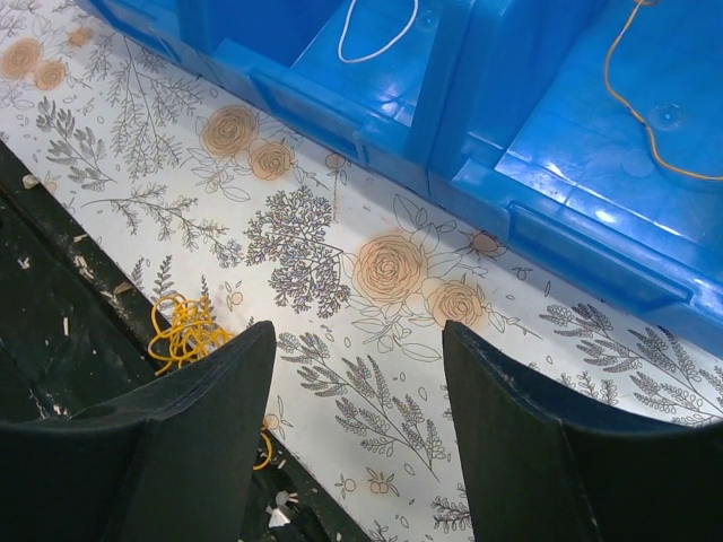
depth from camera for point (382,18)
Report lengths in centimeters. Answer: About 29.1 centimeters.
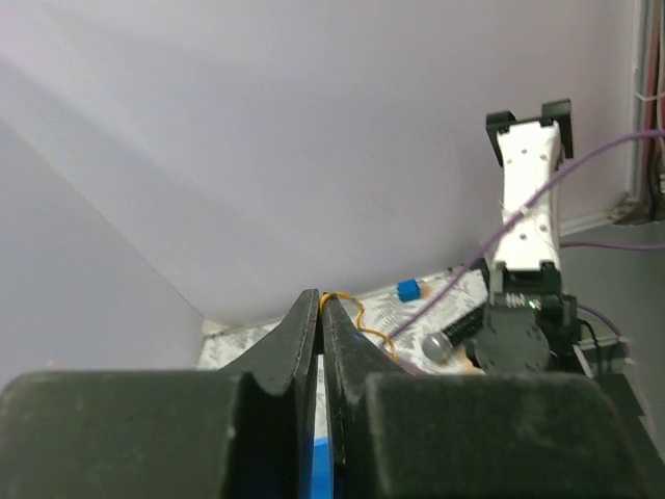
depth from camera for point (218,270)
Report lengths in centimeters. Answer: About 96.3 centimeters.
